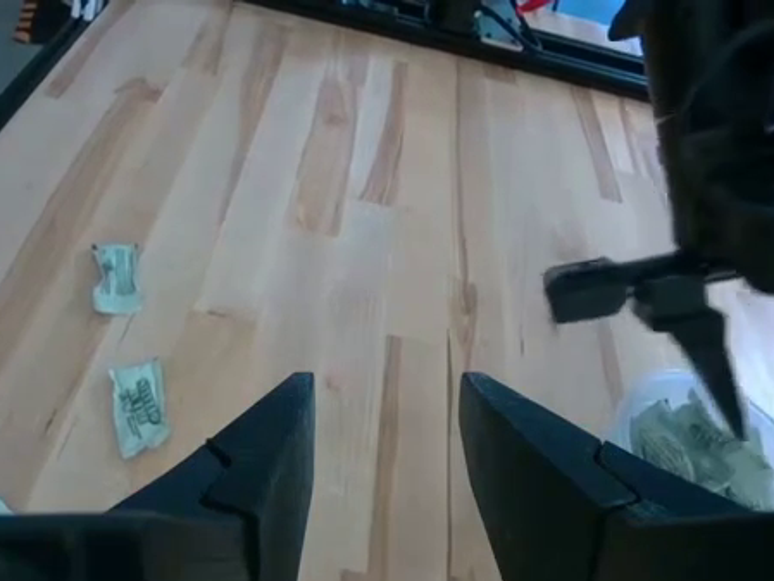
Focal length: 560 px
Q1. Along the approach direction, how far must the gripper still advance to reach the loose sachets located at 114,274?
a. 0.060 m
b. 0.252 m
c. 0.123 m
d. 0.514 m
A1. b. 0.252 m

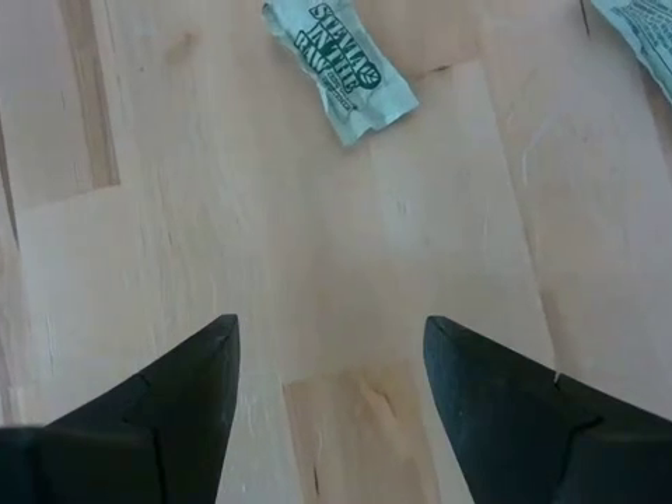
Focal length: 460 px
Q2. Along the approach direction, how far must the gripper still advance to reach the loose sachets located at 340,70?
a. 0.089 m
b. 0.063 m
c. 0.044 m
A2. b. 0.063 m

